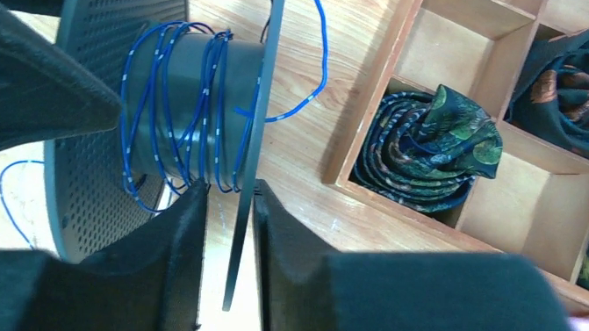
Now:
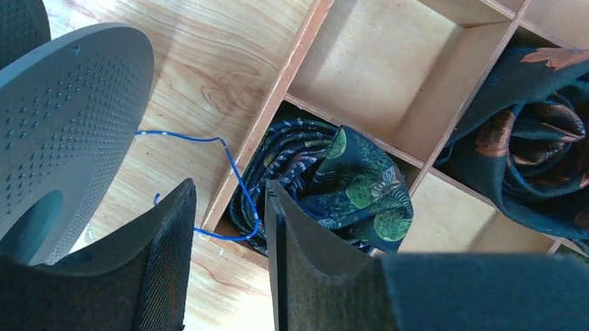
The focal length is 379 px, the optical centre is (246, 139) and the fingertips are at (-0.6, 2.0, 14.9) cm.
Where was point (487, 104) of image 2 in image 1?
[532, 71]
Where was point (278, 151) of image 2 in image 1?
[391, 114]
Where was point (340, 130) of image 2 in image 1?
[439, 88]
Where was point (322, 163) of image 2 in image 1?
[428, 115]
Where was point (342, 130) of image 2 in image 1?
[442, 87]
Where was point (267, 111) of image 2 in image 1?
[380, 85]
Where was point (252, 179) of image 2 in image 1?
[371, 139]
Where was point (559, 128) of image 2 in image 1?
[585, 89]
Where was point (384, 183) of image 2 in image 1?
[479, 119]
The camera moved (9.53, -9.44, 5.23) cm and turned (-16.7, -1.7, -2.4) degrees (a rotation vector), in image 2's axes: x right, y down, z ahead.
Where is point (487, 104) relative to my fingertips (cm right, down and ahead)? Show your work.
Match in image 1: (532, 71)
Lens distortion: small
Corrected for the turn = (532, 71) rotated by (16.7, 1.7, 2.4) degrees = (585, -42)
Disparity in y = -42 - 104 = -146 px
Pixels from centre = -42 - 139 = -181 px
Depth = (focal length × move down - pixels from centre × move ahead) / disparity = (379 × (-9.44) - (-181) × 5.23) / (-146) = (-3577.76 - (-946.63)) / (-146) = -2631.13 / (-146) = 18.0 cm
Right of the camera ≈ 11.6 cm
Down from the camera ≈ -1.7 cm
From the fingertips = (right, down, depth) - fingertips = (11.6, -1.7, 18.0) - (-0.6, 2.0, 14.9) = (12.2, -3.7, 3.1) cm
Between the fingers? no
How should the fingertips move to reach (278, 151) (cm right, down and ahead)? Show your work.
Match in image 1: (391, 114)
Lens distortion: small
Corrected for the turn = (391, 114) rotated by (16.7, 1.7, 2.4) degrees = (417, 4)
Disparity in y = 4 - 151 = -147 px
Pixels from centre = 4 - 139 = -135 px
Depth = (focal length × move down - pixels from centre × move ahead) / disparity = (379 × (-9.44) - (-135) × 5.23) / (-147) = (-3577.76 - (-706.05)) / (-147) = -2871.71 / (-147) = 19.5 cm
Right of the camera = (x - centre x) × depth / focal length = (278 - 246) × 19.5 / 379 = 1.6 cm
Down from the camera = (y - centre y) × depth / focal length = (151 - 139) × 19.5 / 379 = 0.6 cm
From the fingertips = (right, down, depth) - fingertips = (1.6, 0.6, 19.5) - (-0.6, 2.0, 14.9) = (2.2, -1.4, 4.6) cm
Between the fingers? no
